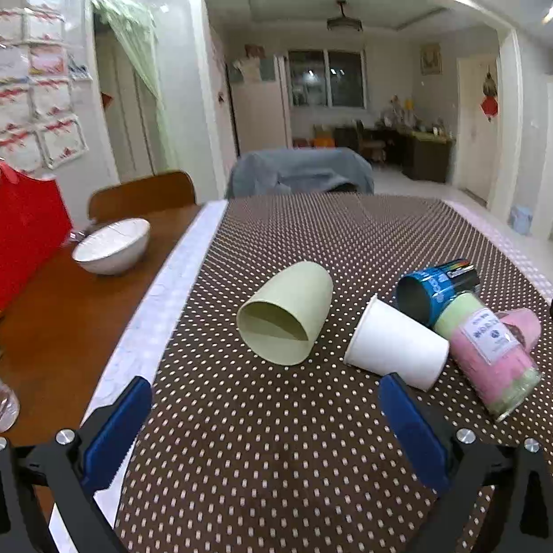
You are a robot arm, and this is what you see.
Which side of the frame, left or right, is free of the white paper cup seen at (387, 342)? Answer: left
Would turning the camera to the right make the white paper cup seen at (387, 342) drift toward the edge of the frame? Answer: no
